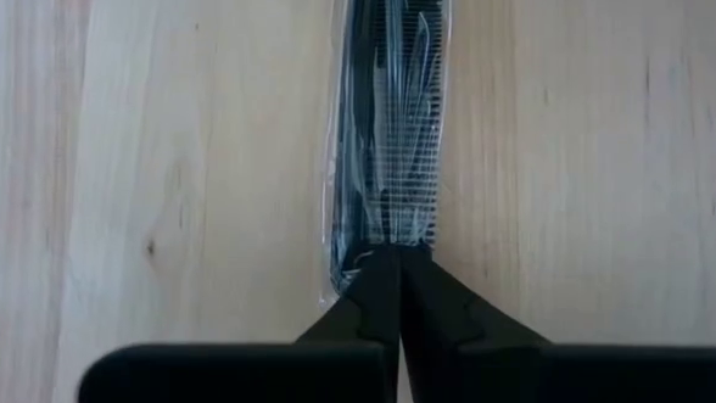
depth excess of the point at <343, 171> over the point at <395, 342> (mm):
45
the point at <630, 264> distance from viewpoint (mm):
104
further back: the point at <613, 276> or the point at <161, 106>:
point at <161, 106>
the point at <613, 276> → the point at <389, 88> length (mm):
78
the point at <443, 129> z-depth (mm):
113
